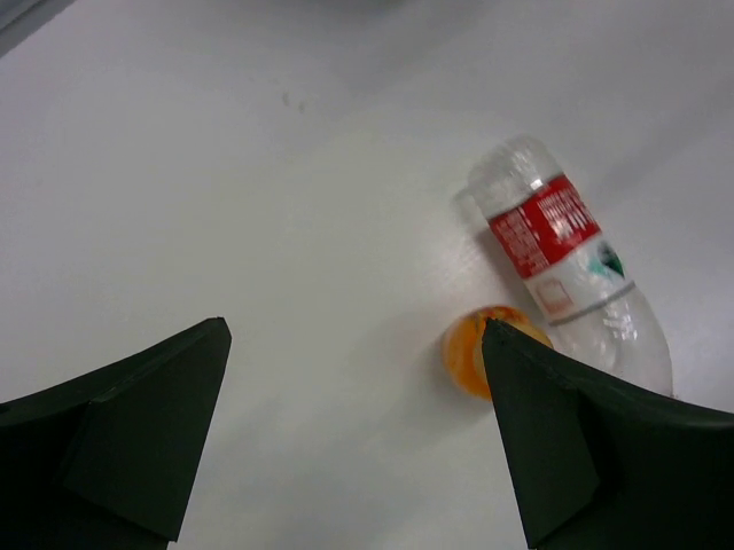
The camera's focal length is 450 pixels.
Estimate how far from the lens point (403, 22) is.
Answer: About 15.4 inches
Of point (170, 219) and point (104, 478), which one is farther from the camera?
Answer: Point (170, 219)
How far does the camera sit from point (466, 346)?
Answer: About 10.6 inches
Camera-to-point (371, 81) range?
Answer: About 15.2 inches
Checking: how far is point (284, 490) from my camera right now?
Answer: About 13.5 inches
